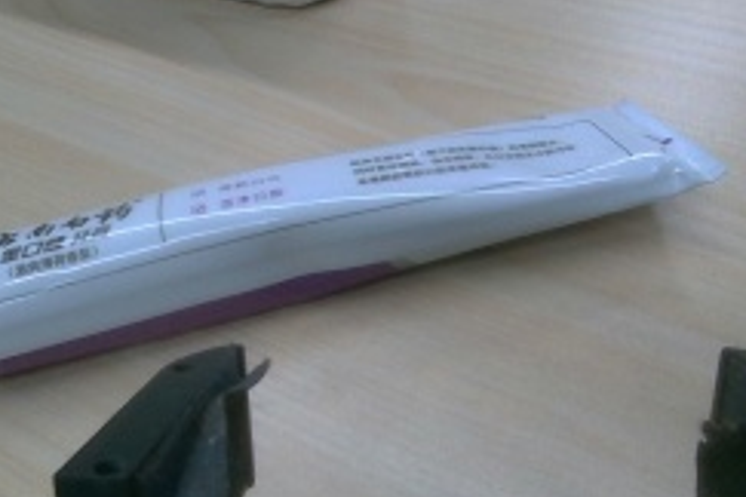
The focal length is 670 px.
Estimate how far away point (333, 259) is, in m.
0.15
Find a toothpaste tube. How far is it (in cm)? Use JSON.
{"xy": [228, 240], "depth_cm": 14.1}
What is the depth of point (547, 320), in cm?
15.5
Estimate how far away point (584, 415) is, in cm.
14.2
